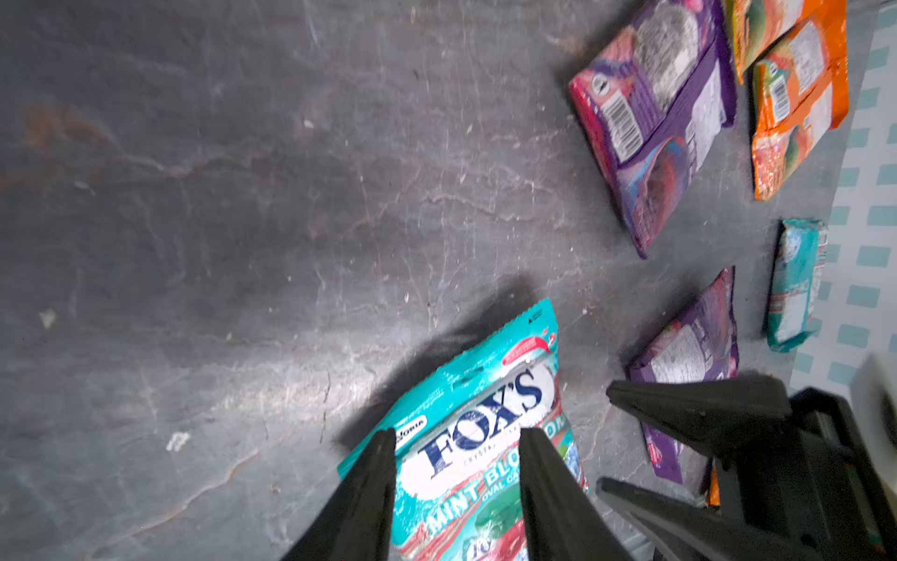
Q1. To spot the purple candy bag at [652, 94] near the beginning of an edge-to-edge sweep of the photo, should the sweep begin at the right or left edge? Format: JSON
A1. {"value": "right"}

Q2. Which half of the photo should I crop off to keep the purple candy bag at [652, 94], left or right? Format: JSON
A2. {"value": "left"}

